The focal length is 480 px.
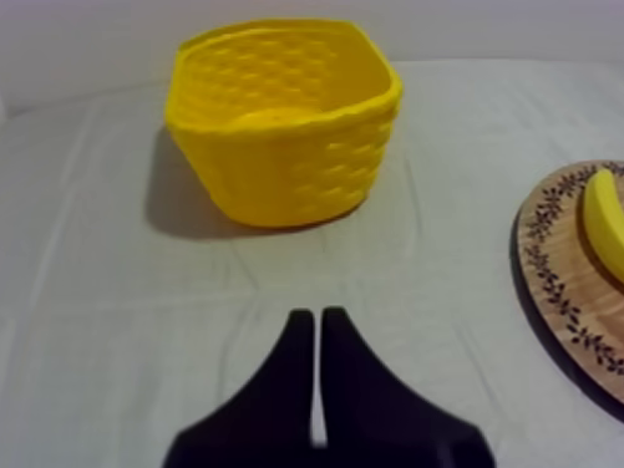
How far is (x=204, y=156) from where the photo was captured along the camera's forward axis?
0.367 meters

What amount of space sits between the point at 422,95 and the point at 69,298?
0.500 metres

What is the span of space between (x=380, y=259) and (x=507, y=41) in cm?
52.0

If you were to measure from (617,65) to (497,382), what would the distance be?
739mm

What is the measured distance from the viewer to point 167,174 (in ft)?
1.679

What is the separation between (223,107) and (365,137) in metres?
0.213

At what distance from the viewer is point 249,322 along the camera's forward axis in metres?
0.354

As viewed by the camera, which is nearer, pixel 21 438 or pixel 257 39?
pixel 21 438

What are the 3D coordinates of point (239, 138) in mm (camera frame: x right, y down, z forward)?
(-52, -69, 342)

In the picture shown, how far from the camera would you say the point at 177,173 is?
0.513m

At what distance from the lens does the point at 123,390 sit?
0.312m

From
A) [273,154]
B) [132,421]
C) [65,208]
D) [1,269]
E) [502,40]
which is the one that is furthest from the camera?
[502,40]

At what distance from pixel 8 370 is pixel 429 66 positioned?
2.222 feet

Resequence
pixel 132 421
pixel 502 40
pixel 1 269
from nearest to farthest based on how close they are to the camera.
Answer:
pixel 132 421, pixel 1 269, pixel 502 40

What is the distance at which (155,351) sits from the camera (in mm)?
338

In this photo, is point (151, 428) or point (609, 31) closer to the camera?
point (151, 428)

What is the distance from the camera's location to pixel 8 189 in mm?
525

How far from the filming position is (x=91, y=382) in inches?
12.46

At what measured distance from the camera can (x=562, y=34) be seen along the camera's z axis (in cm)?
68.7

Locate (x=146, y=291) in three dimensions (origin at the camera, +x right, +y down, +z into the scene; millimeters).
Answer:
(-138, 48, 385)

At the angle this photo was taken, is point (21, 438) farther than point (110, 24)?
No

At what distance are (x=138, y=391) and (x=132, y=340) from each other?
0.158 feet

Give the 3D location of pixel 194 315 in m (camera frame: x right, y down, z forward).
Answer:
(-0.090, 0.063, 0.362)
